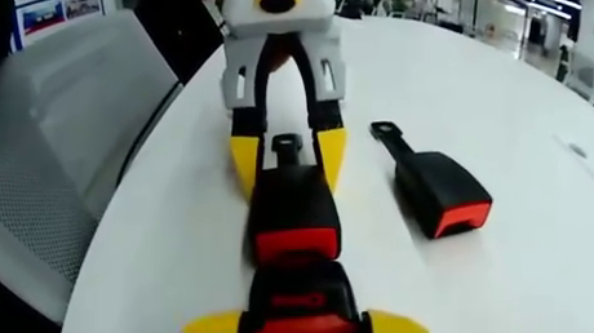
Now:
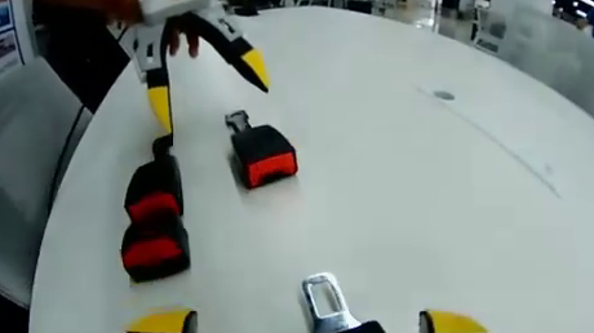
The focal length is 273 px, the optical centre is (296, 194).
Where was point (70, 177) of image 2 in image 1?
[148, 159]
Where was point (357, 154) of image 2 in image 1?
[527, 211]
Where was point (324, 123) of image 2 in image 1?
[486, 162]
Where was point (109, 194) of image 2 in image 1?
[208, 198]
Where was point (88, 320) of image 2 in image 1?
out of view
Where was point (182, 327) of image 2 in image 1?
on the gripper
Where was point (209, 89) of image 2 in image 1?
hidden
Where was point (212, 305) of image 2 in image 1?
out of view
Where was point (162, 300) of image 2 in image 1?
out of view
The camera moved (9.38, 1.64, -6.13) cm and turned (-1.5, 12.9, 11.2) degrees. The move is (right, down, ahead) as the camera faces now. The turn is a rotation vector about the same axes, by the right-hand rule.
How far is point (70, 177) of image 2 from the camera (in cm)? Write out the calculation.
In image 1: (148, 159)
Lens distortion: too large to triangulate
Estimated depth ≈ 28.5 cm
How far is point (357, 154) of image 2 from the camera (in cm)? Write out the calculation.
In image 1: (527, 211)
Lens distortion: too large to triangulate
Estimated depth ≈ 27.7 cm
